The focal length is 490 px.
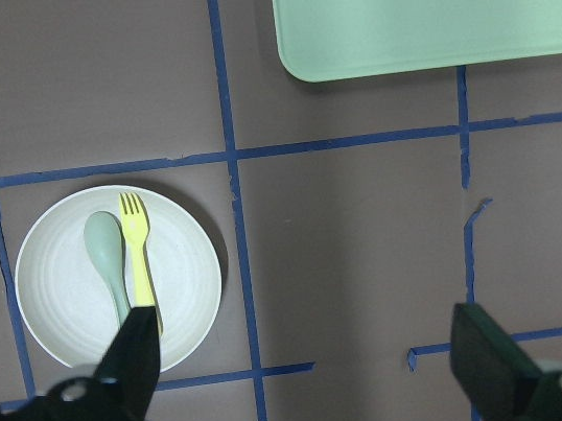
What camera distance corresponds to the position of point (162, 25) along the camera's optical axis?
46.3 centimetres

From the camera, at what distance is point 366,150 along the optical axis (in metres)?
0.50

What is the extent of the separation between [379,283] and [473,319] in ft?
1.32

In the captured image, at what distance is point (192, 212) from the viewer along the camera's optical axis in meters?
0.50

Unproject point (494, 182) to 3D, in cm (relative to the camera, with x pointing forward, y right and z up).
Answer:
(51.9, 22.4, 3.0)

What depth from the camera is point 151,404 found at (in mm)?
535

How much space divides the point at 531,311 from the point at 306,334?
9.86 inches

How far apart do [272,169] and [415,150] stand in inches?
5.85

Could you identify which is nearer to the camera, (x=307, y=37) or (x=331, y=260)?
(x=307, y=37)

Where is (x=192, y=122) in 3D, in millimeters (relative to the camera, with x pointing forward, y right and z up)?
(483, -88, 87)

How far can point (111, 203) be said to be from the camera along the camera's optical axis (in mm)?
488

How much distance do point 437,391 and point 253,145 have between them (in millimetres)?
343

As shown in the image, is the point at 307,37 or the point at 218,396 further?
the point at 218,396

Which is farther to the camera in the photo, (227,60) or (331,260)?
(331,260)

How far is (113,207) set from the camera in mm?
491

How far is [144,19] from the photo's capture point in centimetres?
46.1

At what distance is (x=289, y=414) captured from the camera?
1.800 feet

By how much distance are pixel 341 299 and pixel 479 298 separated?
153mm

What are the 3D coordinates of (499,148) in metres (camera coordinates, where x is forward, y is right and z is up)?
(0.513, 0.227, 0.064)

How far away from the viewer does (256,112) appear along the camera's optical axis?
1.595 feet

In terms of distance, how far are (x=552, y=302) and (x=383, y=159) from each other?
9.91 inches
